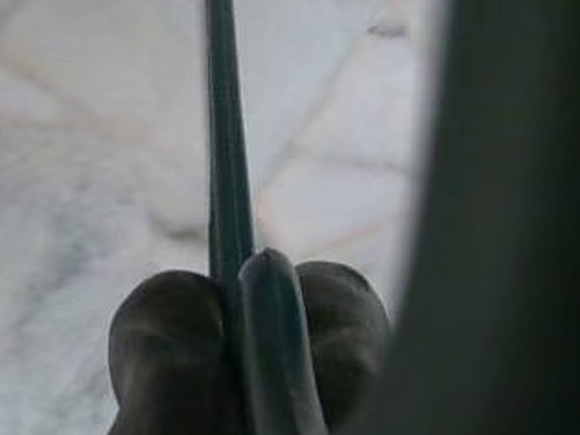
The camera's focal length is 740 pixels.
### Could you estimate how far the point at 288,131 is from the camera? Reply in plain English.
It's about 24.7 inches away.

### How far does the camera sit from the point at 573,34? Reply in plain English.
Around 3.2 inches.

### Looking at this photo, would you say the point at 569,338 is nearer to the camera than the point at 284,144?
Yep.

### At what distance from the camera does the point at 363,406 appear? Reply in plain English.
That's 3.4 inches.

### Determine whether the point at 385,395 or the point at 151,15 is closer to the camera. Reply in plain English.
The point at 385,395 is nearer.

